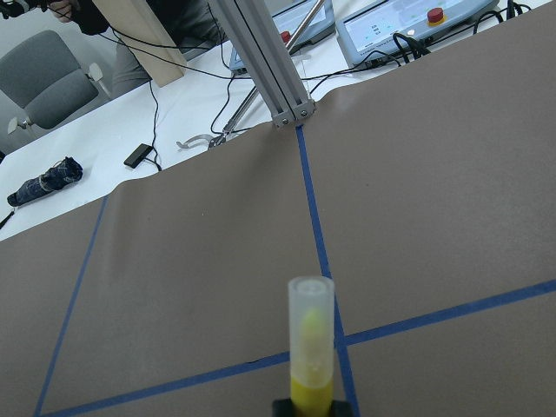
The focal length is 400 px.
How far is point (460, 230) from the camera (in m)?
0.407
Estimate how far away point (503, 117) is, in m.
0.471
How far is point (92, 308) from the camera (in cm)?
58.0
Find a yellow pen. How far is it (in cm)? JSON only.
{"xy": [311, 293], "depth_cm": 14.8}
